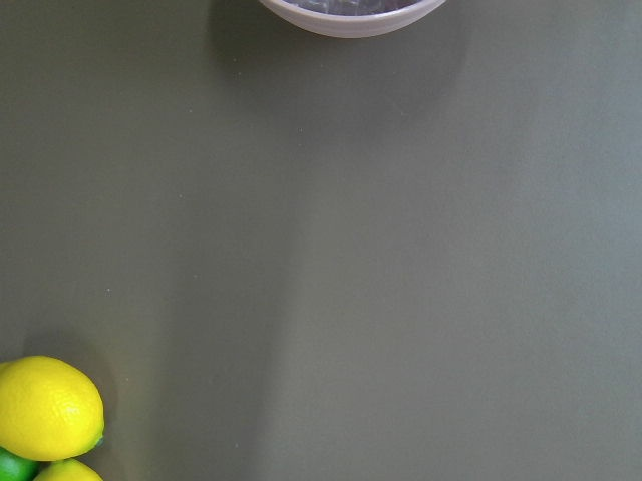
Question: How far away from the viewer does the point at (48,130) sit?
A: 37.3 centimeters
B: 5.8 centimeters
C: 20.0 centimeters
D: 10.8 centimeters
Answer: A

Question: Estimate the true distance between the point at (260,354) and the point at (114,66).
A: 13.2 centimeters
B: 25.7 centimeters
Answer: B

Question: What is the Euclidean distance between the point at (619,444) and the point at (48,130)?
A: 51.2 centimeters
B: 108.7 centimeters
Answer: A

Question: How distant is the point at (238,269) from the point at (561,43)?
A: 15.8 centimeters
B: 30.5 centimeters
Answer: B

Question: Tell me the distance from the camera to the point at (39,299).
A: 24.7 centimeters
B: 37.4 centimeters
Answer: B

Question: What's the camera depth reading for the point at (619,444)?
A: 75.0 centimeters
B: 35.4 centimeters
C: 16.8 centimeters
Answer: B

